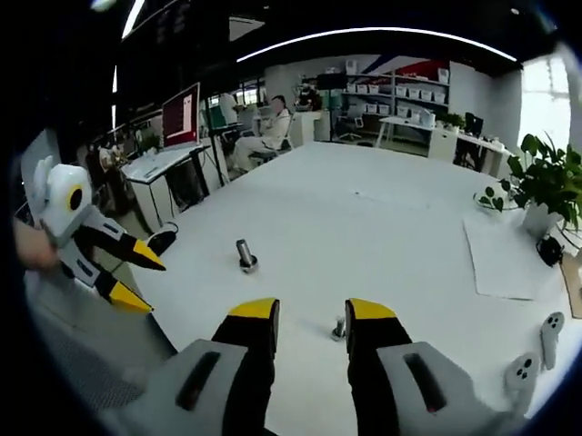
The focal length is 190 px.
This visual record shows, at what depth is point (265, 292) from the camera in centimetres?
30.8

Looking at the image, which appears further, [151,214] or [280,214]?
[151,214]

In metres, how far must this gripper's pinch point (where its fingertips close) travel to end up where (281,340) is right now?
0.17

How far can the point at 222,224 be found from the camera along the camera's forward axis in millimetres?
492

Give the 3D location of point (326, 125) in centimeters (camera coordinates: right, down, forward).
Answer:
(47.9, -204.6, 398.5)

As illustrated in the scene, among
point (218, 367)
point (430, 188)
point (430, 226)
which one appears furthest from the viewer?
point (430, 188)

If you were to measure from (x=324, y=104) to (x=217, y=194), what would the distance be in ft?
14.08

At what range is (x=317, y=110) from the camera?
4367 mm

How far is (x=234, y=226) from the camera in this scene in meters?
0.48

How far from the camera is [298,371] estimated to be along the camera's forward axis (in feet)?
0.63

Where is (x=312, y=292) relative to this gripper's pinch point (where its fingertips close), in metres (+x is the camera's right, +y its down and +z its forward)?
(0.001, 0.071, 0.177)

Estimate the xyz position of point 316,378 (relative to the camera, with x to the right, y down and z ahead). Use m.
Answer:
(0.014, 0.209, 0.182)

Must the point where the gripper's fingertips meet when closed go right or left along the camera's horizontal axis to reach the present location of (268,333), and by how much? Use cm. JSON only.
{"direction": "left", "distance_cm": 2.6}

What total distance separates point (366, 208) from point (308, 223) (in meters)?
0.17

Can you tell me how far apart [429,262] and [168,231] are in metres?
0.65

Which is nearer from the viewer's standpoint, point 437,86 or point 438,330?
point 438,330

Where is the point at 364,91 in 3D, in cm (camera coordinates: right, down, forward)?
(174.2, -367.7, 458.5)

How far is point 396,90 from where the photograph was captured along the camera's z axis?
13.237 feet

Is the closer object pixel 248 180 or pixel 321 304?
pixel 321 304

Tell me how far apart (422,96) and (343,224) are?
18.023 feet

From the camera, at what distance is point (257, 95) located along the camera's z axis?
5.52 meters

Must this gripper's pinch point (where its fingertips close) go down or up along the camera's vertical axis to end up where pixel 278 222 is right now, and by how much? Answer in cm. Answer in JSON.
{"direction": "up", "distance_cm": 3.9}

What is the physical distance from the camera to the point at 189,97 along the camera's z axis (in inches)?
21.33

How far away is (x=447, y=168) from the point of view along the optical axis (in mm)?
749

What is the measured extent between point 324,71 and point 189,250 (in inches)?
253.57

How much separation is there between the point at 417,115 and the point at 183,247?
11.972ft

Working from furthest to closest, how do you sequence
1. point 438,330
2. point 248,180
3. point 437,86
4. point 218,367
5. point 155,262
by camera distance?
point 437,86 → point 248,180 → point 438,330 → point 155,262 → point 218,367
